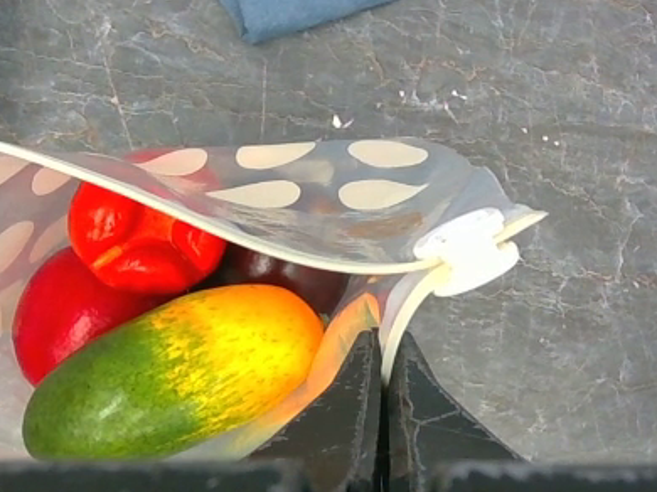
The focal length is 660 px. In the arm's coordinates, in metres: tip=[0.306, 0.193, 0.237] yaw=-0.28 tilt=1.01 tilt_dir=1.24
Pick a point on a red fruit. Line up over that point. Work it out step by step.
Red fruit: pixel (66, 309)
Going straight down, the gripper lands at: (358, 344)
Gap right in the image: about -0.123 m
Gap up in the image: about 0.014 m
Image right, in the arm's axes = (cos(yaw), sin(yaw)) = (cos(-0.28), sin(-0.28)) = (0.961, -0.276)
Image up, in the arm's axes = (-sin(yaw), cos(yaw)) = (0.276, 0.961)
Move = gap right * image right + gap up * image up = -0.123 * (0.961, -0.276) + 0.014 * (0.276, 0.961) = (-0.114, 0.047) m
Target = tip + move = (0.306, 0.193) + (-0.114, 0.047) = (0.192, 0.240) m
Distance to move = sqrt((-0.114)^2 + 0.047^2) = 0.123 m
Already lined up (within 0.02 m)? 0.123 >= 0.02, so no
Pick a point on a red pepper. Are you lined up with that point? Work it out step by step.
Red pepper: pixel (133, 246)
Going straight down, the gripper lands at: (358, 344)
Gap right in the image: about -0.092 m
Gap up in the image: about 0.037 m
Image right, in the arm's axes = (cos(yaw), sin(yaw)) = (cos(-0.28), sin(-0.28)) = (0.961, -0.276)
Image up, in the arm's axes = (-sin(yaw), cos(yaw)) = (0.276, 0.961)
Move = gap right * image right + gap up * image up = -0.092 * (0.961, -0.276) + 0.037 * (0.276, 0.961) = (-0.078, 0.061) m
Target = tip + move = (0.306, 0.193) + (-0.078, 0.061) = (0.228, 0.254) m
Distance to move = sqrt((-0.078)^2 + 0.061^2) = 0.099 m
Lined up (within 0.02 m)? 0.099 >= 0.02, so no
